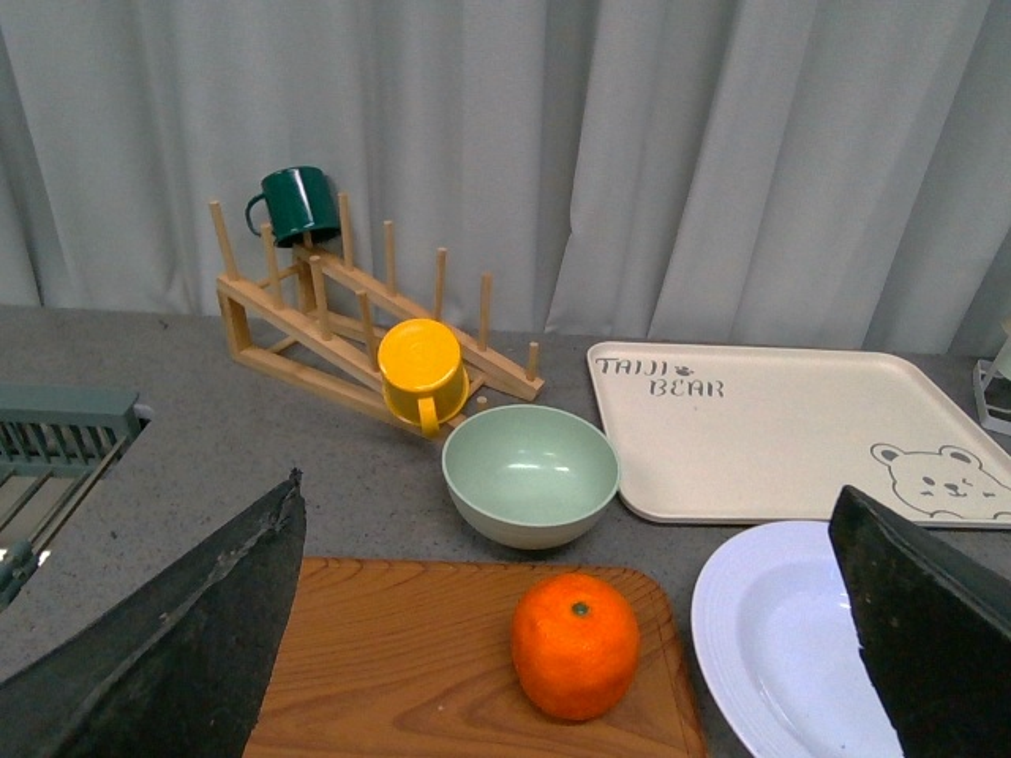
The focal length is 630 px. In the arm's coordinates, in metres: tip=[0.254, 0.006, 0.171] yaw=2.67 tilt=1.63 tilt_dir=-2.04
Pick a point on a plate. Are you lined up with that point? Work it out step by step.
Plate: at (774, 632)
Spot straight below the gripper: below the image
Gap right in the image ≈ 0.181 m
Gap up in the image ≈ 0.224 m
Image right, in the arm's axes = (cos(yaw), sin(yaw)) = (cos(2.67), sin(2.67)) = (-0.891, 0.454)
Image up, in the arm's axes = (-sin(yaw), cos(yaw)) = (-0.454, -0.891)
Move = gap right × image right + gap up × image up = 0.181 × (-0.891, 0.454) + 0.224 × (-0.454, -0.891) = (-0.263, -0.117) m
Goal = tip + move = (0.254, 0.006) + (-0.263, -0.117) = (-0.009, -0.111) m
Distance to move = √((-0.263)² + (-0.117)²) = 0.288 m
Lined up (within 0.02 m)? 0.288 ≥ 0.02, so no
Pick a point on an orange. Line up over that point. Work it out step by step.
Orange: at (574, 622)
Spot straight below the gripper: below the image
Gap right in the image ≈ 0.033 m
Gap up in the image ≈ 0.166 m
Image right, in the arm's axes = (cos(yaw), sin(yaw)) = (cos(2.67), sin(2.67)) = (-0.891, 0.454)
Image up, in the arm's axes = (-sin(yaw), cos(yaw)) = (-0.454, -0.891)
Move = gap right × image right + gap up × image up = 0.033 × (-0.891, 0.454) + 0.166 × (-0.454, -0.891) = (-0.105, -0.133) m
Goal = tip + move = (0.254, 0.006) + (-0.105, -0.133) = (0.149, -0.127) m
Distance to move = √((-0.105)² + (-0.133)²) = 0.169 m
Already lined up (within 0.02 m)? 0.169 ≥ 0.02, so no
